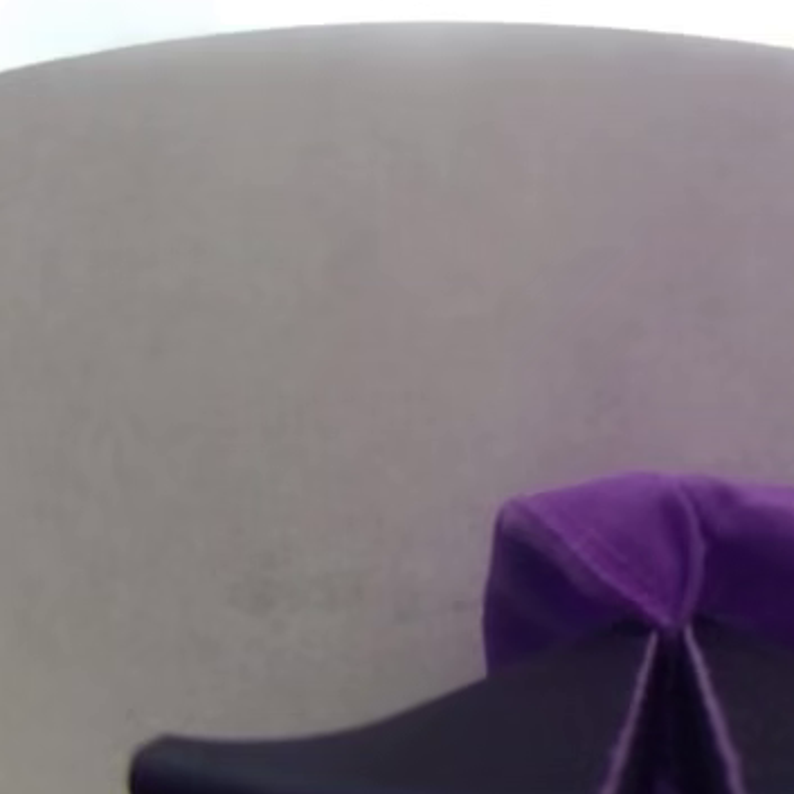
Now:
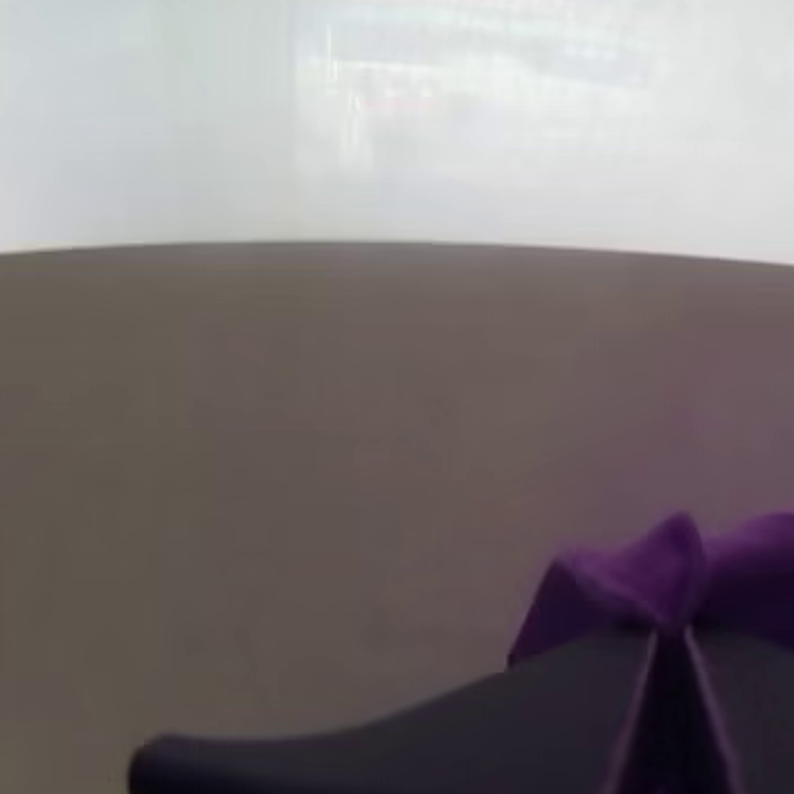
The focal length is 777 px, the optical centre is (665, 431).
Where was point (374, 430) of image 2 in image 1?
[251, 292]
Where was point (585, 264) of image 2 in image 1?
[562, 43]
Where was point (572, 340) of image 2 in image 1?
[541, 147]
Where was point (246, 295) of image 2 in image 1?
[90, 122]
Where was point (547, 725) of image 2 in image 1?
on the gripper
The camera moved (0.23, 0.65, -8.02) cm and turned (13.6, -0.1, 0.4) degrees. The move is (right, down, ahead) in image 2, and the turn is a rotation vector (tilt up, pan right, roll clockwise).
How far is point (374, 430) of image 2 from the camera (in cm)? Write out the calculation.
Same point in image 1: (251, 292)
Lens distortion: too large to triangulate
Estimated depth ~ 23.2 cm
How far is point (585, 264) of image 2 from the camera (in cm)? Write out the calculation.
Same point in image 1: (562, 43)
Lens distortion: too large to triangulate
Estimated depth ~ 28.9 cm
